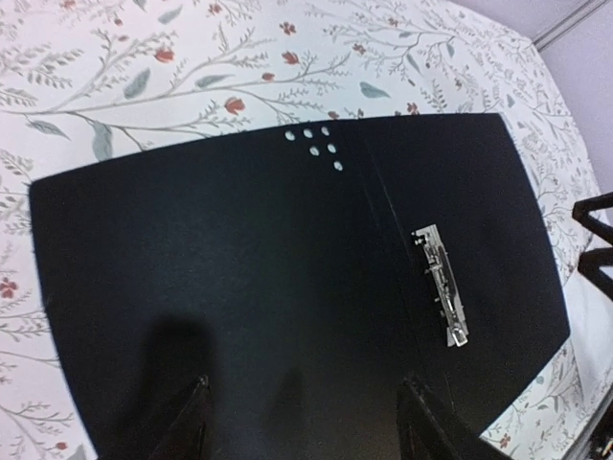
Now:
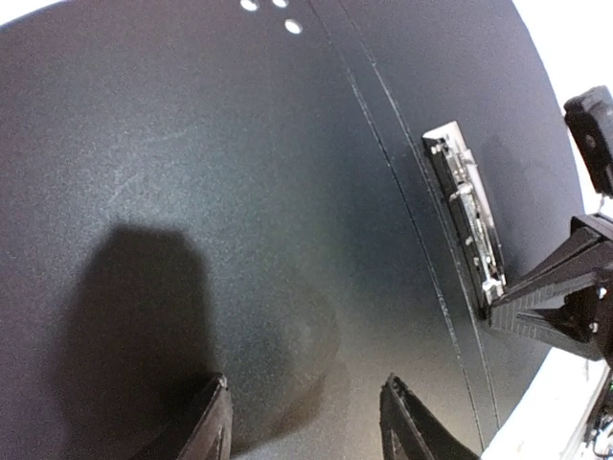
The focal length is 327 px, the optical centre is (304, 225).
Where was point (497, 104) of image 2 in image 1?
[468, 179]
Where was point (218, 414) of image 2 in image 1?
on the gripper
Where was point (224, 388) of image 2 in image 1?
on the gripper
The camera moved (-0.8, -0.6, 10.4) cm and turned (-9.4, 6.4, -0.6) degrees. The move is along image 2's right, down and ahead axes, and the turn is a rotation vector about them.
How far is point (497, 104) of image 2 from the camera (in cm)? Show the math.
In image 1: (468, 179)
Lens distortion: too large to triangulate
Depth ~ 19.6 cm
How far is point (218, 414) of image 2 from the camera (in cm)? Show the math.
In image 1: it moves with the camera, so can't triangulate
Depth ~ 7.9 cm
